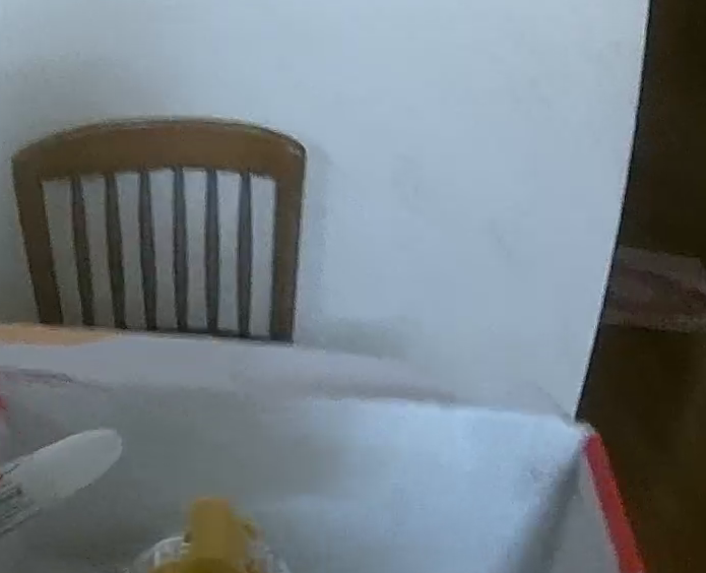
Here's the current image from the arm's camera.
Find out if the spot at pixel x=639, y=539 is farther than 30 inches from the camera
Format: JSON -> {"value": true}
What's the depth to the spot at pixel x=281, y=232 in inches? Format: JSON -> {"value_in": 46}
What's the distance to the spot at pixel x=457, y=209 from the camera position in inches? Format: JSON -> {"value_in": 47}
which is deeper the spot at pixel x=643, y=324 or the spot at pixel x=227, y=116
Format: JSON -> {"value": "spot at pixel x=643, y=324"}
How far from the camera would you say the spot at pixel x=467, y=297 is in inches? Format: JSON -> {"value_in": 50}
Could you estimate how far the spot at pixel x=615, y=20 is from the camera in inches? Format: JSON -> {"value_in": 42}
